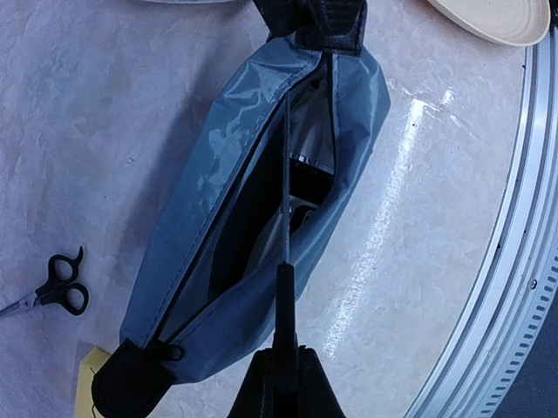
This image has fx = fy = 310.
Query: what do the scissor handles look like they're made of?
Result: they look like black plastic.
Query: Check whether the point @ (303,179) lies at a greater depth than the spot at (138,247). Return JSON.
Result: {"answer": false}
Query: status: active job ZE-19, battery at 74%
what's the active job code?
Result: the active job code is ZE-19.
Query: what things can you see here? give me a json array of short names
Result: ["blue-grey zip bag", "scissors", "yellow item", "round beige dish", "metal rail", "black gripper"]
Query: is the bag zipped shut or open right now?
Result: unzipped and open
Query: The spot at (146,228) — depth in cm? Return JSON.
Result: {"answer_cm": 21.5}
